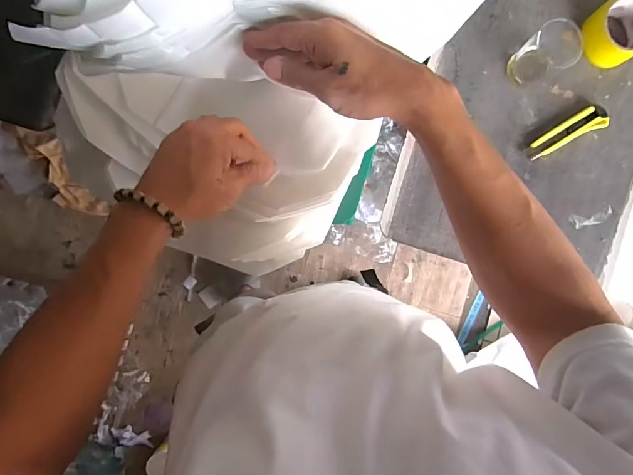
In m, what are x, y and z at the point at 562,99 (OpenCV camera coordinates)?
(0.392, -0.217, 0.582)

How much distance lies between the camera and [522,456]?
0.20 meters

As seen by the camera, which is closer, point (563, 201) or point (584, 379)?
point (584, 379)

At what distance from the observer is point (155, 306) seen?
4.339ft

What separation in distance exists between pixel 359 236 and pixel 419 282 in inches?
11.27

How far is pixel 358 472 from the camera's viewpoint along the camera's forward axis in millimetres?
210

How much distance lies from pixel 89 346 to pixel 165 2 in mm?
276

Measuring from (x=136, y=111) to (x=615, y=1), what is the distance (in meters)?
0.71

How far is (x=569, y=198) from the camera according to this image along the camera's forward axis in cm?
57.9

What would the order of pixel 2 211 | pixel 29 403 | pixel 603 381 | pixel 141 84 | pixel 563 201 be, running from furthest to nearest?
pixel 2 211, pixel 563 201, pixel 141 84, pixel 29 403, pixel 603 381

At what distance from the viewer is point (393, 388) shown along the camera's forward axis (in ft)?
0.91

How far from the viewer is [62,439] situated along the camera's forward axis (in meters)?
0.31

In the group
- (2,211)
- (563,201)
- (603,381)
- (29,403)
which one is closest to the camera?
(603,381)

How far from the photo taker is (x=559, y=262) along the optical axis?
28.1cm

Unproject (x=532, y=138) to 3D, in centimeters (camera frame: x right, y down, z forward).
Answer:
(34.6, -15.7, 58.5)

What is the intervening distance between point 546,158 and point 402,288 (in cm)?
81.8

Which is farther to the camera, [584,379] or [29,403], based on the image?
[29,403]

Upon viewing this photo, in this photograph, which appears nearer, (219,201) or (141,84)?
(219,201)

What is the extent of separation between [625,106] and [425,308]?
0.90 metres

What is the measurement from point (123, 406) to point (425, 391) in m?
1.25

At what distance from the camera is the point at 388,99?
0.967 feet

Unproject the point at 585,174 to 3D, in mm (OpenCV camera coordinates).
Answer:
(431, -100, 576)

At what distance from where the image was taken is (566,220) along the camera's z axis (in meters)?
0.58
